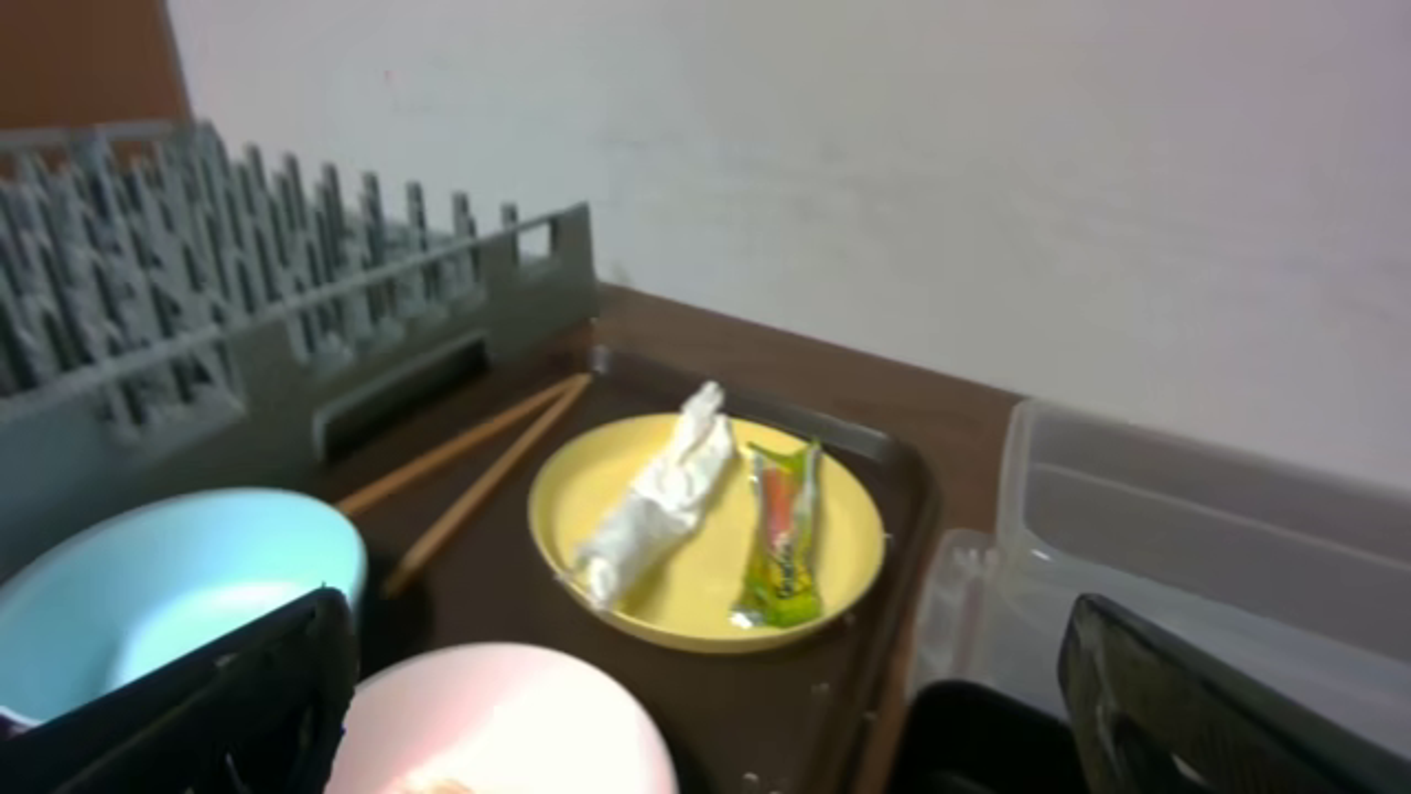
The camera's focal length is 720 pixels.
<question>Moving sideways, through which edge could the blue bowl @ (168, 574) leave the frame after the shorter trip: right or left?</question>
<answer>left</answer>
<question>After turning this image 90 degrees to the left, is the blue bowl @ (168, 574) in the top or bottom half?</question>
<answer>bottom</answer>
